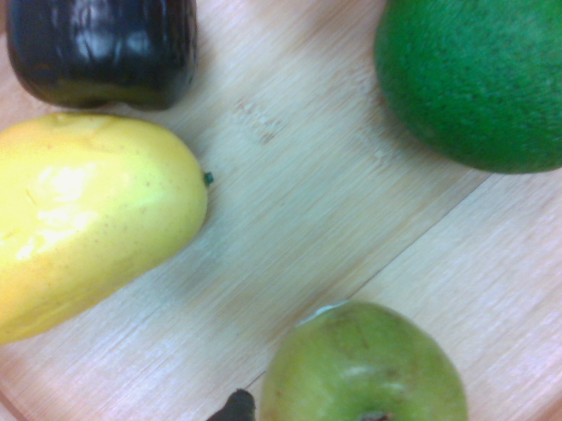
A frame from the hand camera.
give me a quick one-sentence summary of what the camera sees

A light wooden surface seen from above, with a yellow oblong fruit, a dark glossy item, a big dark green round one and a lighter green apple-like fruit, all spread apart around the edges.

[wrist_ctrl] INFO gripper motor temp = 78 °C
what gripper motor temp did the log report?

The log reported a gripper motor temp of 78 °C.

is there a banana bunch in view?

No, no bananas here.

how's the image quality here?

It's a bit soft and grainy, with bright glare on the shiny surfaces.

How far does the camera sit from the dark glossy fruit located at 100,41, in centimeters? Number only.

16.5

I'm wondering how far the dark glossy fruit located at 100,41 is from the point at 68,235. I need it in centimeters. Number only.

5.9

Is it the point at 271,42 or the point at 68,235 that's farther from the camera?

point at 271,42

